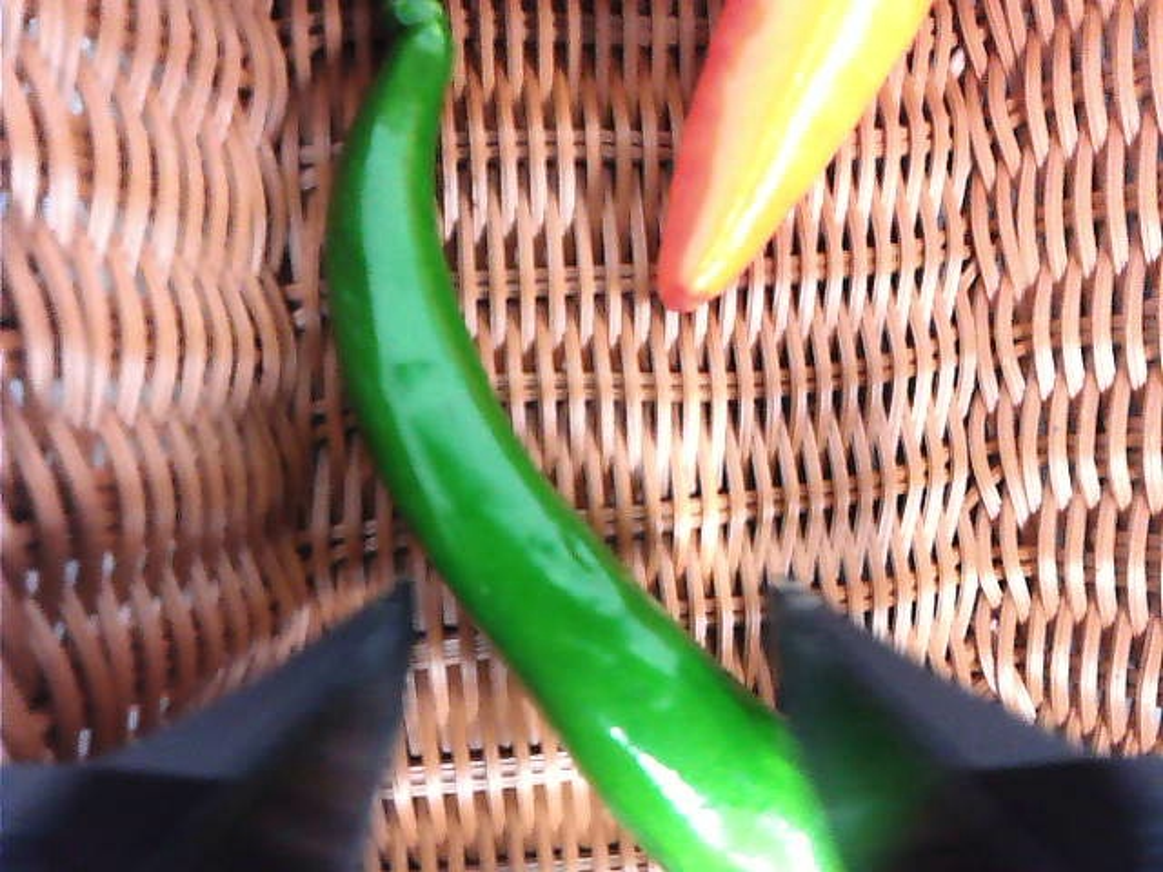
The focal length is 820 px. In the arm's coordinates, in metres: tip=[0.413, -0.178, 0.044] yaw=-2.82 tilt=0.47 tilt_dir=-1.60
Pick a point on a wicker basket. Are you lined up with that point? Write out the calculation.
Wicker basket: pixel (911, 422)
Going straight down, the gripper lands at: (594, 603)
Offset right in the picture ≈ 0.071 m
Offset up in the picture ≈ 0.033 m
Picture right, in the arm's axes = (cos(yaw), sin(yaw)) = (cos(-2.82), sin(-2.82)) = (-0.949, -0.316)
Picture up, in the arm's axes = (-sin(yaw), cos(yaw)) = (0.316, -0.949)
Move = offset right · picture right + offset up · picture up = 0.071 · (-0.949, -0.316) + 0.033 · (0.316, -0.949) = (-0.057, -0.054) m
Goal = tip + move = (0.413, -0.178) + (-0.057, -0.054) = (0.356, -0.232) m
Length of the move = √((-0.057)² + (-0.054)²) = 0.079 m
Lined up (within 0.02 m)? 0.079 ≥ 0.02, so no
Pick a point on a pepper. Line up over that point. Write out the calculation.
Pepper: pixel (793, 71)
Going straight down, the gripper lands at: (594, 603)
Offset right in the picture ≈ 0.033 m
Offset up in the picture ≈ 0.088 m
Picture right, in the arm's axes = (cos(yaw), sin(yaw)) = (cos(-2.82), sin(-2.82)) = (-0.949, -0.316)
Picture up, in the arm's axes = (-sin(yaw), cos(yaw)) = (0.316, -0.949)
Move = offset right · picture right + offset up · picture up = 0.033 · (-0.949, -0.316) + 0.088 · (0.316, -0.949) = (-0.004, -0.094) m
Goal = tip + move = (0.413, -0.178) + (-0.004, -0.094) = (0.409, -0.272) m
Length of the move = √((-0.004)² + (-0.094)²) = 0.094 m
Lined up already (within 0.02 m)? 0.094 ≥ 0.02, so no
